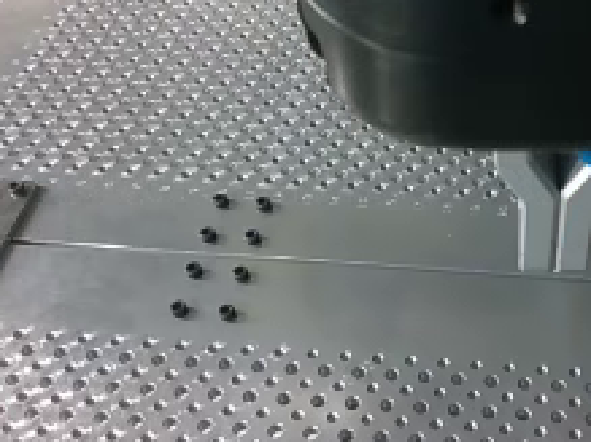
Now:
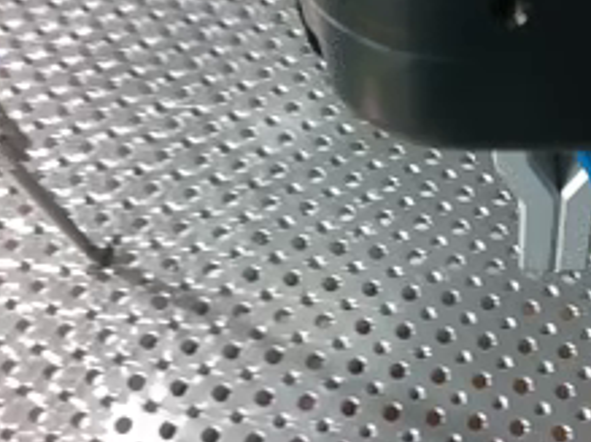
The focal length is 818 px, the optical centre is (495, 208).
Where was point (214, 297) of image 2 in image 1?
out of view
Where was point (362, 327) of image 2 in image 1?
out of view
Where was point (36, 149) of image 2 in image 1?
out of view
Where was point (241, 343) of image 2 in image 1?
out of view
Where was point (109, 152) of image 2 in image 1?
out of view
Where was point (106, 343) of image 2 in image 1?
out of view
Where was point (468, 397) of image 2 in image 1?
out of view
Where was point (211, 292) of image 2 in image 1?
out of view
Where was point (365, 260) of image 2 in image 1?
out of view
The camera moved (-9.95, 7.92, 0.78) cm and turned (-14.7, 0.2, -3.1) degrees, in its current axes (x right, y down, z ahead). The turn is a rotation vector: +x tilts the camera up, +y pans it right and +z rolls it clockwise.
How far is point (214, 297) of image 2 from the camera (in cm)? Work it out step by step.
In image 1: out of view, so can't triangulate
Depth by eye ≈ 40.6 cm
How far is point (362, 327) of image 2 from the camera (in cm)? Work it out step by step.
In image 1: out of view, so can't triangulate
Depth by eye ≈ 40.7 cm
